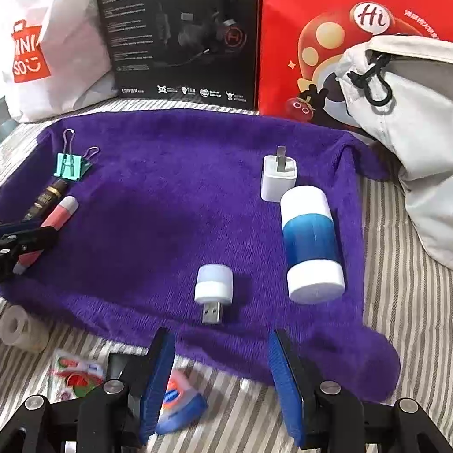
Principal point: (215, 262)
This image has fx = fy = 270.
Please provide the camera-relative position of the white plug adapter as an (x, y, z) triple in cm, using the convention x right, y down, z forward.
(4.3, -6.6, 19.2)
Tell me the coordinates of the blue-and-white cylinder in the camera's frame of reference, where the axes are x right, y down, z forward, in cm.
(5.3, -1.0, 15.4)
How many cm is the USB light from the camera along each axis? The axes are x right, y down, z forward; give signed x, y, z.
(-0.5, 1.2, 15.8)
